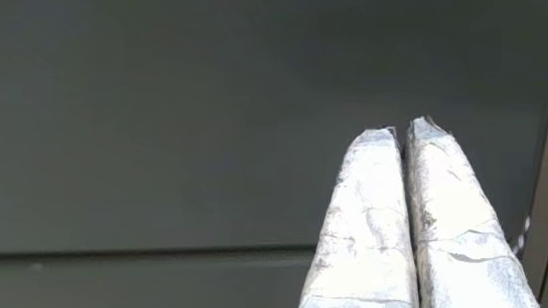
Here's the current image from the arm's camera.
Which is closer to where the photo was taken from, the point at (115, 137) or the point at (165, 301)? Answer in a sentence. Between the point at (115, 137) and the point at (165, 301), the one that comes first in depth is the point at (115, 137).
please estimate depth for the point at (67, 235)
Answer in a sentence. From the lens, the point at (67, 235) is about 0.303 metres away.
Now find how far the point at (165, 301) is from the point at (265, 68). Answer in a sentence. Measured point to point, the point at (265, 68) and the point at (165, 301) are 0.157 metres apart.
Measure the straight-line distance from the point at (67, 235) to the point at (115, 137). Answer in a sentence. The distance from the point at (67, 235) to the point at (115, 137) is 0.070 metres.
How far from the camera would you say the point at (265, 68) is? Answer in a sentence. Along the camera's viewing axis, the point at (265, 68) is 0.231 metres out.
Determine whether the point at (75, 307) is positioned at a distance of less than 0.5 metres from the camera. Yes.
